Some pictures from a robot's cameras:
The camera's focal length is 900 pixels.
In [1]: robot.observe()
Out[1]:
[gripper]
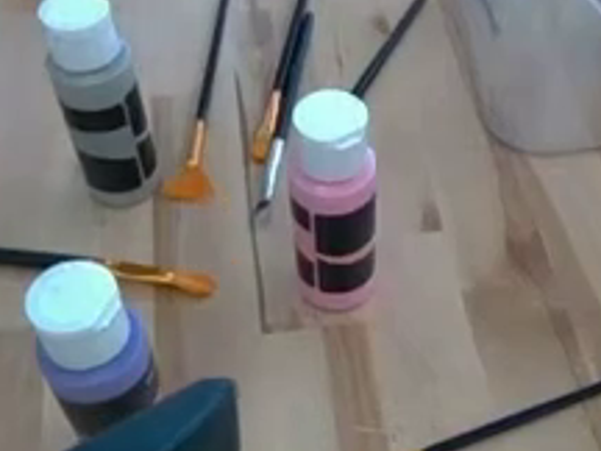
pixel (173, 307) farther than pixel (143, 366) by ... 9.6 cm
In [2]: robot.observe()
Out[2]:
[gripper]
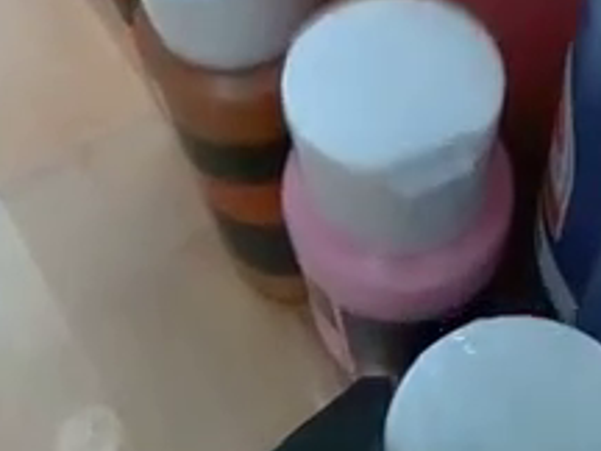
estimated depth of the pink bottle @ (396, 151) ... 10.3 cm
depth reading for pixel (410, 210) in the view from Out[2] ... 11.0 cm
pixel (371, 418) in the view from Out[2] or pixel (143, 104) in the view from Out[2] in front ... Pixel (371, 418) in the view from Out[2]
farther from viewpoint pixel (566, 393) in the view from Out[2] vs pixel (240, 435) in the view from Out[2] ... Pixel (240, 435) in the view from Out[2]
